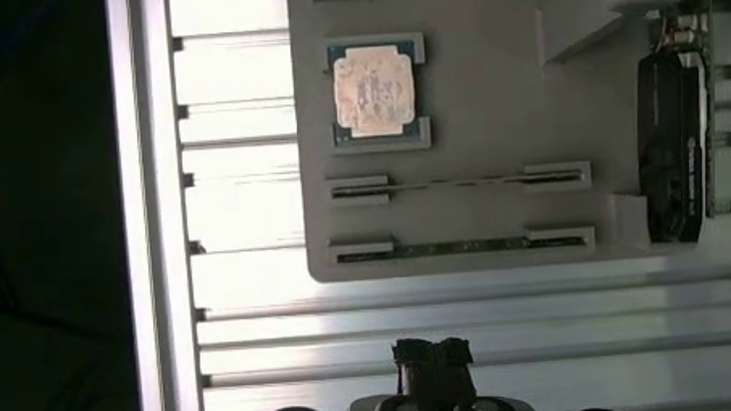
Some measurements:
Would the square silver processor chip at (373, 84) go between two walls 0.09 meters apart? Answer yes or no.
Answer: Yes
